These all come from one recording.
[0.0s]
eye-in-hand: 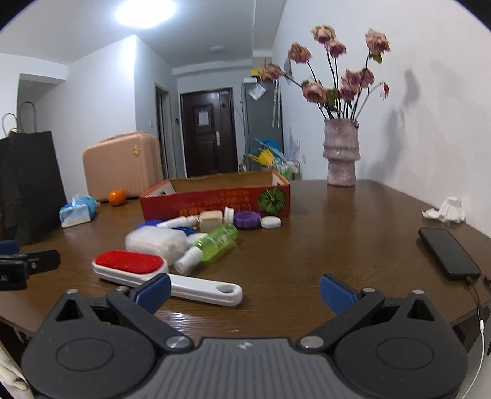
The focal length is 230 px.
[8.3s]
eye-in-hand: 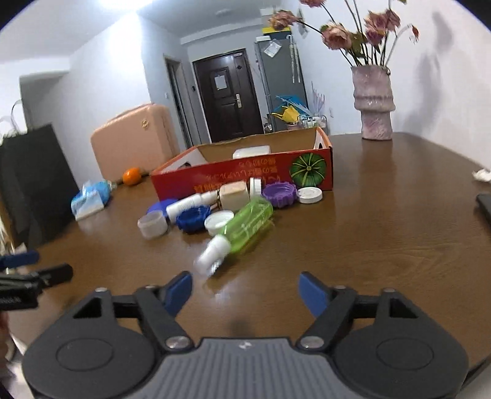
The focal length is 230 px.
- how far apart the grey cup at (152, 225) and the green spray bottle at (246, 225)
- 146 millimetres.
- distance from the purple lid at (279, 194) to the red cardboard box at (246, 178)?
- 69 millimetres.
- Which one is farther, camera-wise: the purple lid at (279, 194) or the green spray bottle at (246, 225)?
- The purple lid.
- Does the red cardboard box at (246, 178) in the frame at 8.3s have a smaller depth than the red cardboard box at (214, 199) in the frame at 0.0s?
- Yes.
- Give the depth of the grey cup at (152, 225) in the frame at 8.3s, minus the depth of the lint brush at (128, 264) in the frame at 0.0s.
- 55 millimetres.
